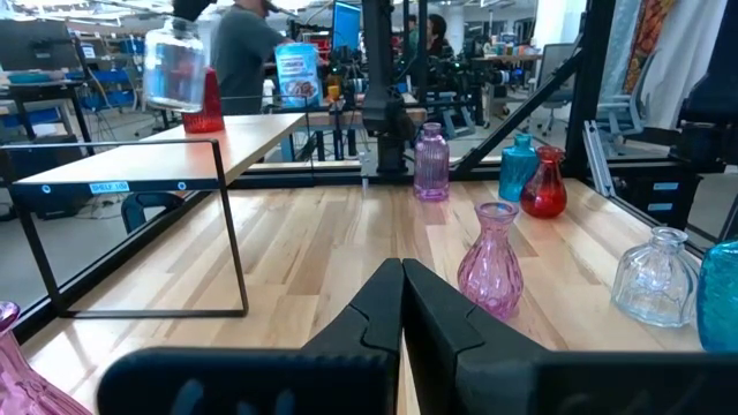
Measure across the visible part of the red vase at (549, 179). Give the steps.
Real size ≈ 10.8 cm
Endpoints: (537, 217), (560, 150)
Apparent size = √((560 - 537)² + (217 - 150)²) = 71 px
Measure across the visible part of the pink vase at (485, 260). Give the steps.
Real size ≈ 4.9 cm
Endpoints: (462, 260), (517, 260)
Apparent size = 517 - 462 = 55 px
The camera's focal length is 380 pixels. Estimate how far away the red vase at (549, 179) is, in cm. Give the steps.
Distance from the camera = focal length × real size / apparent size = 380 × 10.8 / 71 = 57.8 cm
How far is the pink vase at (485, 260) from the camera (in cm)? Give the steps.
Distance from the camera = focal length × real size / apparent size = 380 × 4.9 / 55 = 33.9 cm
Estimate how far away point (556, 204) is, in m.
0.56
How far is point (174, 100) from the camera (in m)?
0.42
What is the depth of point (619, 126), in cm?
355.2
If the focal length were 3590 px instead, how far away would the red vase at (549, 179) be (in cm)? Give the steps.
Distance from the camera = focal length × real size / apparent size = 3590 × 10.8 / 71 = 546.1 cm
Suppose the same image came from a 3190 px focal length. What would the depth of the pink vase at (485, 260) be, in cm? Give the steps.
Distance from the camera = focal length × real size / apparent size = 3190 × 4.9 / 55 = 284.2 cm
